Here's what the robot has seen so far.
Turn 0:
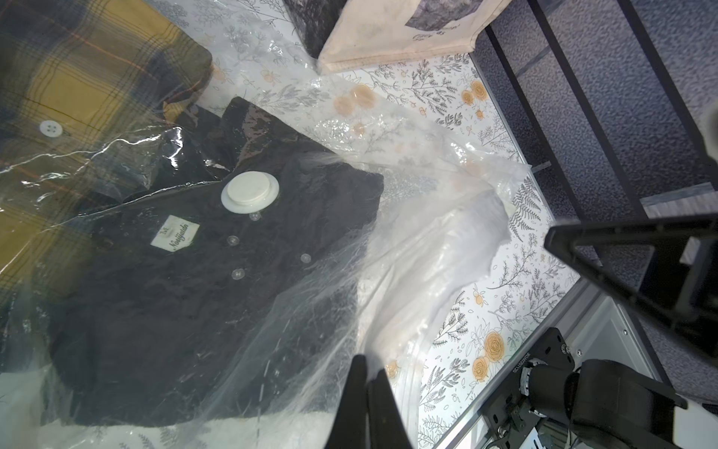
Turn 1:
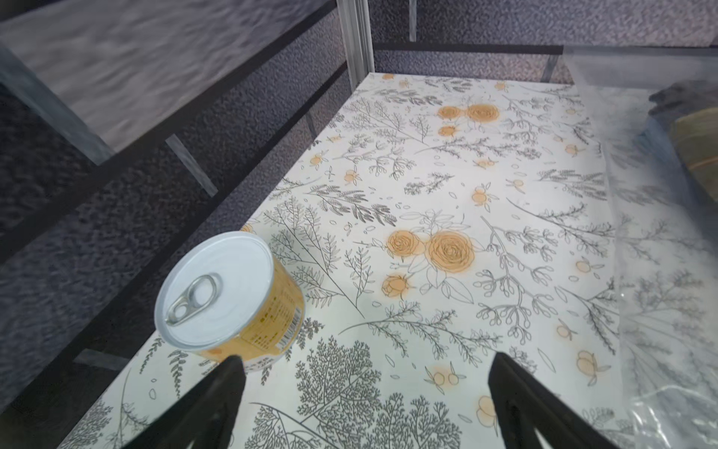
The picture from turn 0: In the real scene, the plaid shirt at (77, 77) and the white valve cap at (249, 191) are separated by 15.8 centimeters, point to point.
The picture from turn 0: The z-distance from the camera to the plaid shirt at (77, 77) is 21.3 centimeters.
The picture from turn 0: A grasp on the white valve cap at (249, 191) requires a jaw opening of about 5.9 centimeters.
